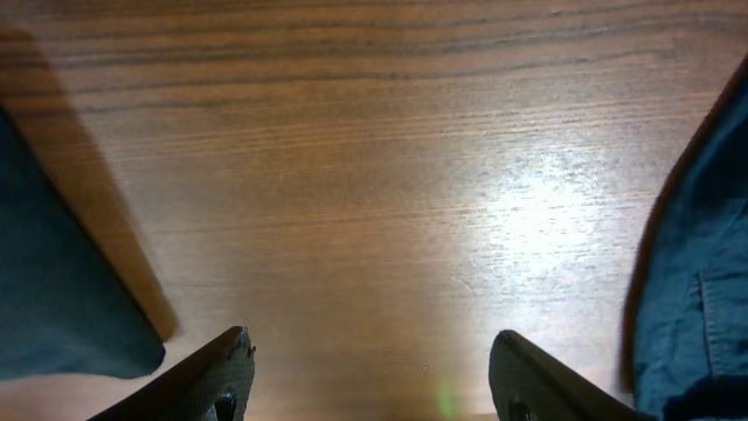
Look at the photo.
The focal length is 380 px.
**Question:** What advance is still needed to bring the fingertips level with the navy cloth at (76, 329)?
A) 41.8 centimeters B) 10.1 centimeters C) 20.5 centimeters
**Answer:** B

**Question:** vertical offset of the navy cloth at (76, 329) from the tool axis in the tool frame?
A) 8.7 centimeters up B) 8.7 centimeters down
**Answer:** B

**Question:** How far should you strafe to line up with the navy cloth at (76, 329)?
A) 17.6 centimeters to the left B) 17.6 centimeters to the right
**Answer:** A

